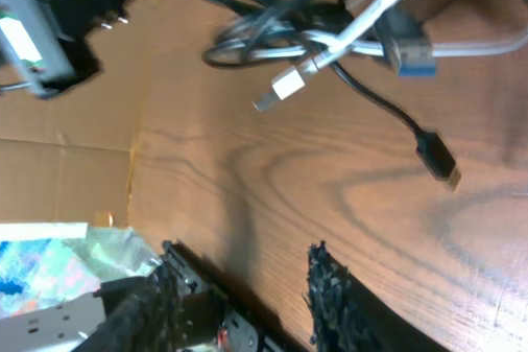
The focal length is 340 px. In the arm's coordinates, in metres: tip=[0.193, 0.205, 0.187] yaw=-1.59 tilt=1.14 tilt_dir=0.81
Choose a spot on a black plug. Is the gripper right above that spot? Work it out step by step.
Black plug: at (447, 173)
Spot straight below the gripper: (519, 265)
Gap right in the image ≈ -0.028 m
Gap up in the image ≈ 0.058 m
Image right, in the arm's axes = (cos(yaw), sin(yaw)) = (cos(-1.59), sin(-1.59)) = (-0.019, -1.000)
Image up, in the arm's axes = (-sin(yaw), cos(yaw)) = (1.000, -0.019)
Move = gap right × image right + gap up × image up = -0.028 × (-0.019, -1.000) + 0.058 × (1.000, -0.019) = (0.059, 0.027) m
Goal = tip + move = (0.193, 0.205) + (0.059, 0.027) = (0.252, 0.232) m
Distance to move = √(0.059² + 0.027²) = 0.065 m
Lined up (within 0.02 m)? 0.065 ≥ 0.02, so no
